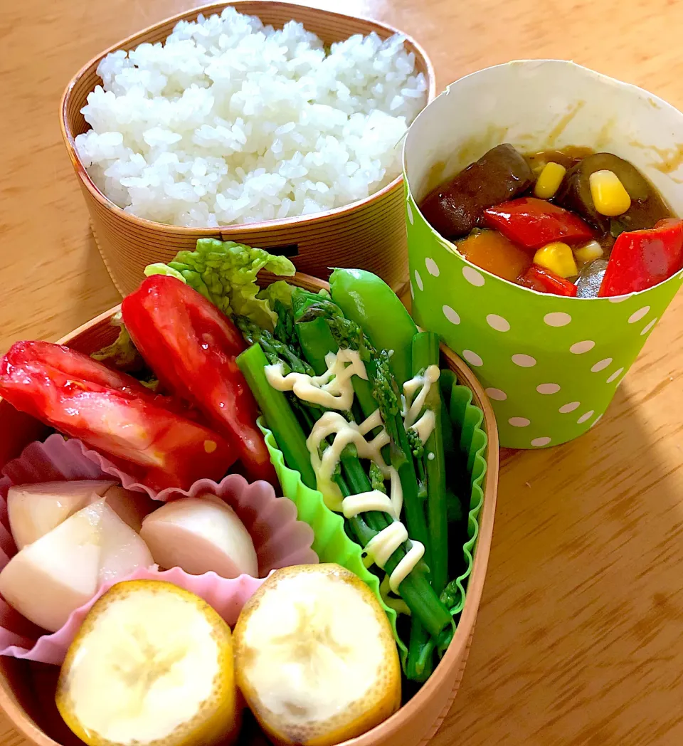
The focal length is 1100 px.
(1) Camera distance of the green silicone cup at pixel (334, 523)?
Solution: 0.241 m.
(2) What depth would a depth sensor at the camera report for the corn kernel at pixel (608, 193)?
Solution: 0.271 m.
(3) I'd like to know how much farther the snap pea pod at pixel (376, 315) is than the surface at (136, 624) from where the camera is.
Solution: 0.044 m.
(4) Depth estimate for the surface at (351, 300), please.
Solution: 0.261 m.
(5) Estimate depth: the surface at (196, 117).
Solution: 0.314 m.
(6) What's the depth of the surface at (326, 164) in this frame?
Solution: 0.306 m.
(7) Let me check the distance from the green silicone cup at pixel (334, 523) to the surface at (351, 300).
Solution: 0.054 m.
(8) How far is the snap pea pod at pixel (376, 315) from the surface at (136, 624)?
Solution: 0.091 m.
